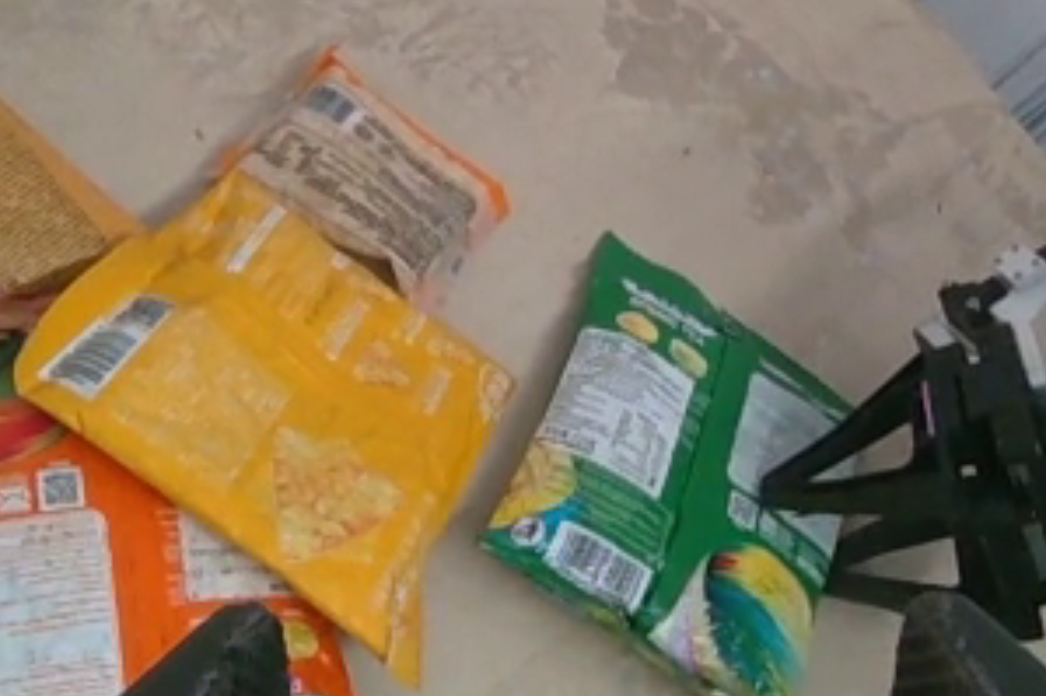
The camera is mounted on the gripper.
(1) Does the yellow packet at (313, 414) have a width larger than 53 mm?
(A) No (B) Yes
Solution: (B) Yes
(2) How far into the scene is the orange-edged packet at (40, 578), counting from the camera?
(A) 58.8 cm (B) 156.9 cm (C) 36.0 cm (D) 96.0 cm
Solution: (C) 36.0 cm
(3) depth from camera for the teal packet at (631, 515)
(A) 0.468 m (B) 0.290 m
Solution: (A) 0.468 m
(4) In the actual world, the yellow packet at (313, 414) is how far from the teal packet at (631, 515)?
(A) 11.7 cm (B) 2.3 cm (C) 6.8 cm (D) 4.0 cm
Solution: (A) 11.7 cm
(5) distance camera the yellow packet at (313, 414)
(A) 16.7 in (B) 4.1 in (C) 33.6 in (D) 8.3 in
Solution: (A) 16.7 in
